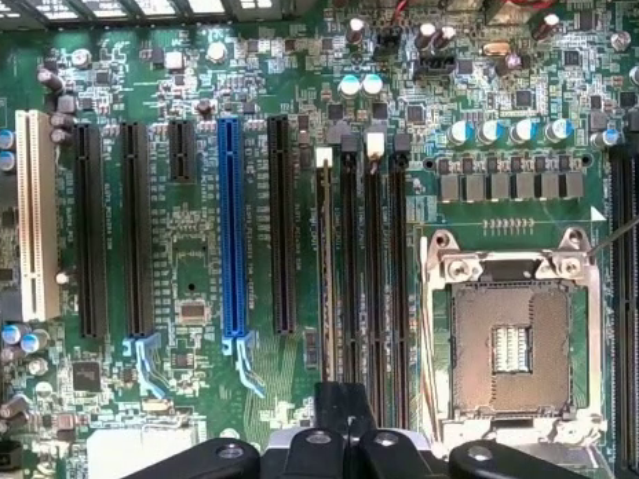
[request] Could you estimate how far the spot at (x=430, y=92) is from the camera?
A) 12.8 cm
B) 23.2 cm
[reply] B) 23.2 cm
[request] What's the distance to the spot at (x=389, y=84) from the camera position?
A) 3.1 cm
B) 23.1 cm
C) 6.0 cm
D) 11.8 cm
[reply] B) 23.1 cm
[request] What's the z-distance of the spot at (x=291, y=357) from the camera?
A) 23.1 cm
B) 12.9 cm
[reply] A) 23.1 cm
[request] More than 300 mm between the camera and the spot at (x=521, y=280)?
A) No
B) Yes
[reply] A) No
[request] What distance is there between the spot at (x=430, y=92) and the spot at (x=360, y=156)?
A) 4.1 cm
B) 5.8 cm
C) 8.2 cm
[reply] A) 4.1 cm
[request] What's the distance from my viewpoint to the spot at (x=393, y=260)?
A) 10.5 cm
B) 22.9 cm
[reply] B) 22.9 cm
